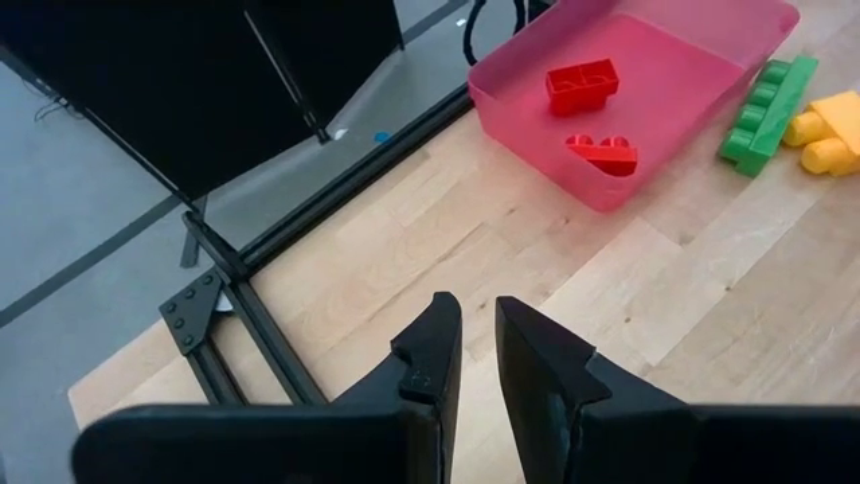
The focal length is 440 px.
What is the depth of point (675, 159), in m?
0.407
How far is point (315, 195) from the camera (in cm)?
43.6
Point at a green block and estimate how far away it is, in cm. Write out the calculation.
Location: (750, 145)
Edges: (746, 99), (789, 122)
Size in pixels = sqrt((789 - 746)^2 + (122 - 99)^2) = 49 px
Actual size ≈ 4.2 cm
Distance from the camera = focal length * actual size / size in pixels = 440 * 4.2 / 49 = 37.7 cm
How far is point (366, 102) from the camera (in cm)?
180.5
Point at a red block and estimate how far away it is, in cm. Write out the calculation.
Location: (583, 82)
Edges: (549, 94), (619, 81)
Size in pixels = sqrt((619 - 549)^2 + (94 - 81)^2) = 71 px
Actual size ≈ 6.8 cm
Distance from the camera = focal length * actual size / size in pixels = 440 * 6.8 / 71 = 42.1 cm
